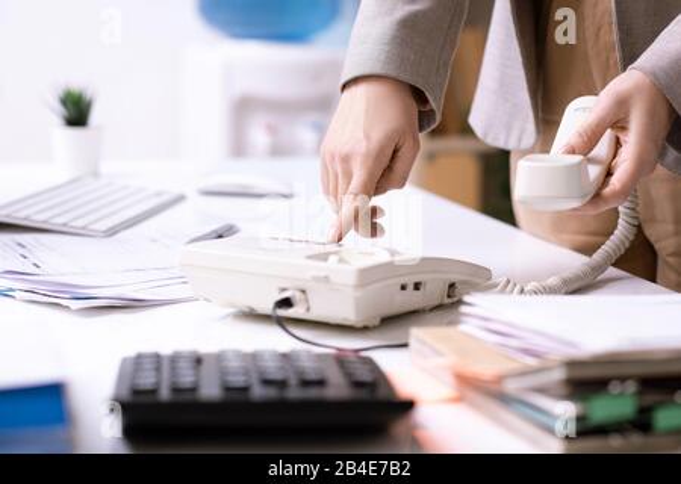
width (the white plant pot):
7 cm
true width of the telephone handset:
5 cm
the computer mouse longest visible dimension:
11 cm
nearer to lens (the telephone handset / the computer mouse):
The telephone handset
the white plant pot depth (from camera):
188 cm
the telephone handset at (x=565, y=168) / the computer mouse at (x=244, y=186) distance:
68 cm
